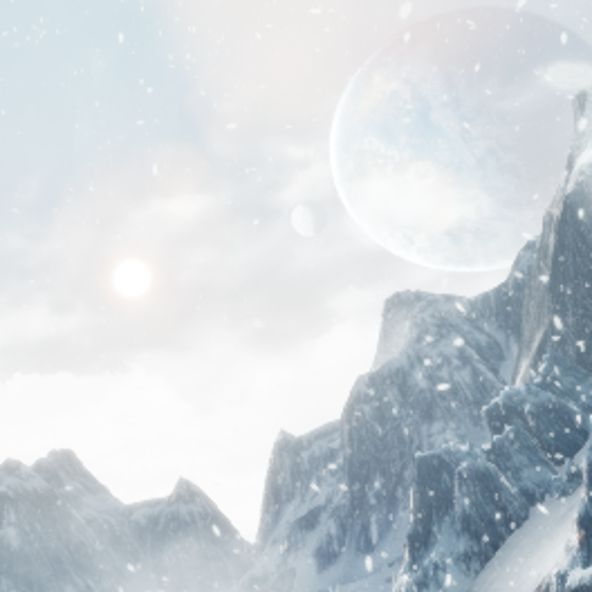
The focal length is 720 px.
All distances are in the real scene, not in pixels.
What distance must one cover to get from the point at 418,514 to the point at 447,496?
2.00 meters

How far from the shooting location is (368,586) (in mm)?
65903

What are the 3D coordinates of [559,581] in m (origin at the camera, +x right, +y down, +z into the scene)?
(9.55, 10.08, 31.92)

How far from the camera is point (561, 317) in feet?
186

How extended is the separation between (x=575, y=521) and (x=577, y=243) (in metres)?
29.4

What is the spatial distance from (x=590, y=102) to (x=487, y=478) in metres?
39.0

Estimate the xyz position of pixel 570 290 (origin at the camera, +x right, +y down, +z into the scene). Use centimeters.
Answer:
(1958, -139, 5700)

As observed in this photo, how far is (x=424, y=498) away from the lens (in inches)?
1836

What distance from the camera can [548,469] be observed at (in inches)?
1839

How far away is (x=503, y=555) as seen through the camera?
40.9 m

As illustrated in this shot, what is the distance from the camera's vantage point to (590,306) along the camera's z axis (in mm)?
55210

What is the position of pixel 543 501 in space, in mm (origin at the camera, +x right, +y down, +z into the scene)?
(12774, 10076, 44202)

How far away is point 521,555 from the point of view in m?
39.7

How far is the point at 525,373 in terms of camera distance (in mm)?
57336

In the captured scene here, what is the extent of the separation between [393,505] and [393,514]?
37.1 inches

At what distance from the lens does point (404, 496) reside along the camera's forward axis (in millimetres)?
86484
